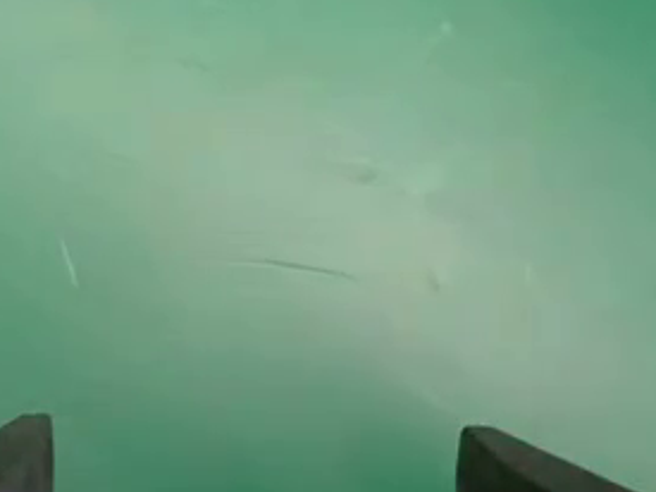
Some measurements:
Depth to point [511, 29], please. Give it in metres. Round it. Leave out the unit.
0.19
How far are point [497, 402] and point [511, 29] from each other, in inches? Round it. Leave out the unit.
3
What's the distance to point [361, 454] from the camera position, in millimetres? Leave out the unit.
168
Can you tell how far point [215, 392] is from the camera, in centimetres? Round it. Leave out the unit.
17
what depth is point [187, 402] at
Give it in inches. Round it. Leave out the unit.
7
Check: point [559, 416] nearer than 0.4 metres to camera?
Yes.
